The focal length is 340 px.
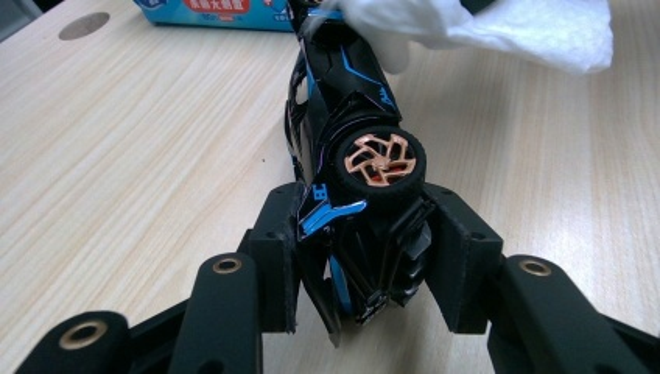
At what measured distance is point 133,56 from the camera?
0.27 meters

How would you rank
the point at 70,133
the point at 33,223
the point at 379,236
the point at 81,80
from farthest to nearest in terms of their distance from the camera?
the point at 81,80 → the point at 70,133 → the point at 33,223 → the point at 379,236

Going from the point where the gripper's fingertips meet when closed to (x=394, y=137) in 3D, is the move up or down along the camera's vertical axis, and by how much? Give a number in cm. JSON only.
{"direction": "up", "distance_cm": 1.9}

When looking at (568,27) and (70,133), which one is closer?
(568,27)

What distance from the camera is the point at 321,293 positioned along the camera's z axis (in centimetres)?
8.3

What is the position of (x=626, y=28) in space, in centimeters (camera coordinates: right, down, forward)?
(16.7, -8.9, 19.0)

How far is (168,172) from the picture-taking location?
185mm

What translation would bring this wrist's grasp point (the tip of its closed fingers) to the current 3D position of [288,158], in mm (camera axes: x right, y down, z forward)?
(-31, -23, 62)

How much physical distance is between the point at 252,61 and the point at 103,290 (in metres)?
0.17

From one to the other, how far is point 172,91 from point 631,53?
0.27 meters

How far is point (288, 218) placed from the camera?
0.08m

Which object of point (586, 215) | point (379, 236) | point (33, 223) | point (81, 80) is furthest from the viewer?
point (81, 80)

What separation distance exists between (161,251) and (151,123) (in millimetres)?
97

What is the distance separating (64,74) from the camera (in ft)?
0.90

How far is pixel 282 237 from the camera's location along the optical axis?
7.1 centimetres

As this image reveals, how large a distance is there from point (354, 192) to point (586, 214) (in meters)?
0.11

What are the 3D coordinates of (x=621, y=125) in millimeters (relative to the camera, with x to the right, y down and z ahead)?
(133, -28, 152)

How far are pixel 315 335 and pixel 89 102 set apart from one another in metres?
0.24

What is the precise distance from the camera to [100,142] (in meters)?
0.21

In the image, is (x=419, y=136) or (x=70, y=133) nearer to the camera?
(x=419, y=136)

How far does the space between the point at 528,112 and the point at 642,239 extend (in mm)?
73

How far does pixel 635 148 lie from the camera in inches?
5.68

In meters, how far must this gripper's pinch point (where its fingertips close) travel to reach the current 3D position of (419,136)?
0.07

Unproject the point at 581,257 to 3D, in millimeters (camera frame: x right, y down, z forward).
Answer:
(91, 26, 122)

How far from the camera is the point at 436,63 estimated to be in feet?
0.66

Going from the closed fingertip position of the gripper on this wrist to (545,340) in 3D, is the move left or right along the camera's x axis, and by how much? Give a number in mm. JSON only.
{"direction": "right", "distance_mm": 23}

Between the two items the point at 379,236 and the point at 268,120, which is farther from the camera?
the point at 268,120
